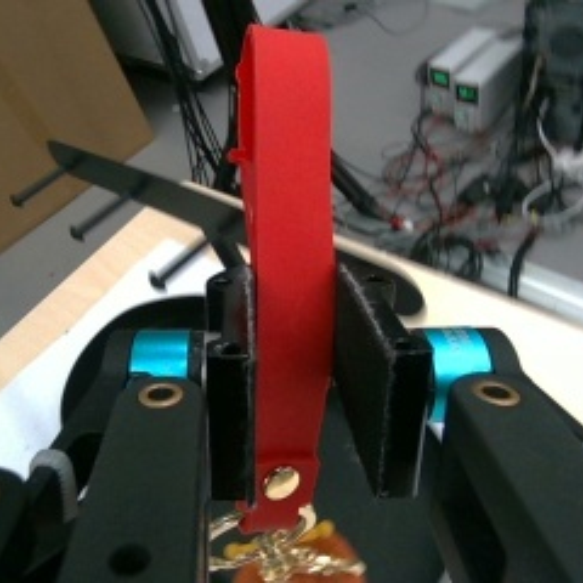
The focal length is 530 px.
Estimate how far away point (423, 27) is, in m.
1.845
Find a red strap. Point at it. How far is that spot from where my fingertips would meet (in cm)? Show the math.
Where the fingertips would meet: at (281, 331), depth: about 11.2 cm
Red strap: at (280, 154), depth: about 9.5 cm
Ahead = object depth - fingertip depth = 9.5 - 11.2 = -1.7 cm
Right of the fingertips: about -0.2 cm
Down from the fingertips: about -3.3 cm
Distance = sqrt(ahead^2 + right^2 + down^2) = sqrt((-1.7)^2 + (-0.2)^2 + (-3.3)^2) = 3.7 cm
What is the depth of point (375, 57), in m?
1.818
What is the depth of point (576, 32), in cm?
108.9
